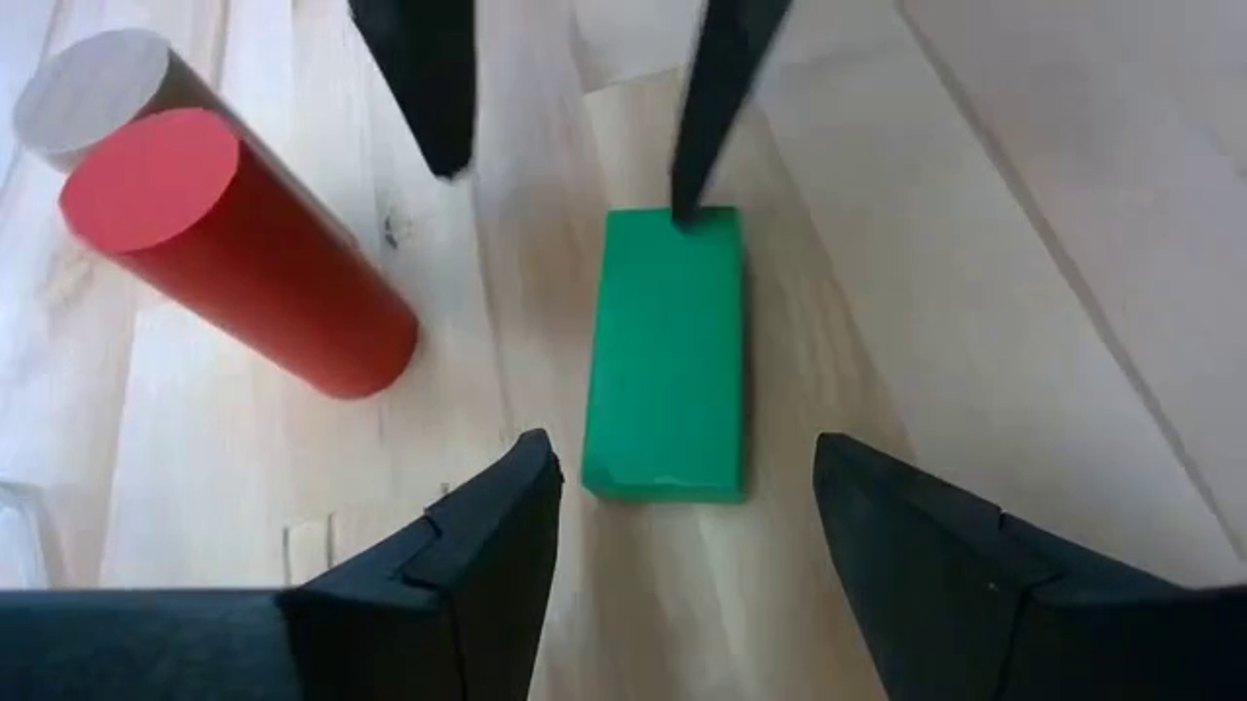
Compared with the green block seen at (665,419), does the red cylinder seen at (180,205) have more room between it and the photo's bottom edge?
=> yes
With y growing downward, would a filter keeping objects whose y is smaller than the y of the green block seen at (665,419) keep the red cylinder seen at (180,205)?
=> yes
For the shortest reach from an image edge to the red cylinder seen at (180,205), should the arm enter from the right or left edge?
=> left
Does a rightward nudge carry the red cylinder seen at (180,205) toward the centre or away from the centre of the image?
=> toward the centre
